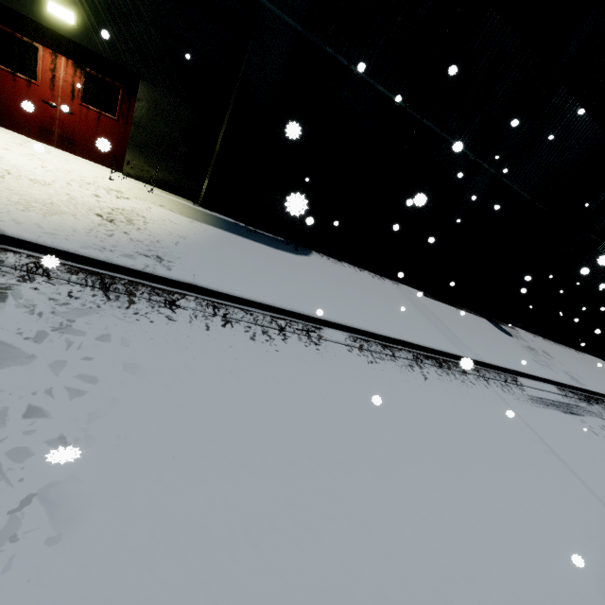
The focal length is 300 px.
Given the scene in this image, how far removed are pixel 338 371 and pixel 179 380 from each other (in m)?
2.79

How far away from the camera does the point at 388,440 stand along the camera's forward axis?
4.53 meters

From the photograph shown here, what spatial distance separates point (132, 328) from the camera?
13.4 feet

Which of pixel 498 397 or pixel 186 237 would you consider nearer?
pixel 186 237

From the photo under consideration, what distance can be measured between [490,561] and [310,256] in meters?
7.83

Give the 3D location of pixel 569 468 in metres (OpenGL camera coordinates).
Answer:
(5.63, -3.50, -6.38)

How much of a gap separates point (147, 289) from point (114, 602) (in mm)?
3731

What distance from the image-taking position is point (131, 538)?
91.1 inches

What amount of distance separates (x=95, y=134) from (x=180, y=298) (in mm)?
5750

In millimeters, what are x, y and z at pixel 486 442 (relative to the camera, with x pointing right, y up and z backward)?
(3481, -2657, -5727)

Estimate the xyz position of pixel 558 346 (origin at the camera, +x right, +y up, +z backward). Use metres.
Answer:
(14.29, -2.46, -16.91)

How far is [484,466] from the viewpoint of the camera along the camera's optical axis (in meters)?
5.08

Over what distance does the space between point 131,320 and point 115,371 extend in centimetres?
95

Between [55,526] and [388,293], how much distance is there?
9.48 metres

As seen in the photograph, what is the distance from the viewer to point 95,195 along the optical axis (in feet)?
20.7

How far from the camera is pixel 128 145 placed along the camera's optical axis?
772 centimetres

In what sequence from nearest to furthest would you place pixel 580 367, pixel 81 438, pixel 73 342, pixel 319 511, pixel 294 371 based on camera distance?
1. pixel 81 438
2. pixel 319 511
3. pixel 73 342
4. pixel 294 371
5. pixel 580 367

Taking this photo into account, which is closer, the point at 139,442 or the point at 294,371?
the point at 139,442

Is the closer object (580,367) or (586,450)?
(586,450)

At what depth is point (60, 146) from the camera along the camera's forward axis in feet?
24.6

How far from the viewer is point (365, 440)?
4.31 m

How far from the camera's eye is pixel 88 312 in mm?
3959

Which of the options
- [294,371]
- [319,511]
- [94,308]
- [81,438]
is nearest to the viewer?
[81,438]
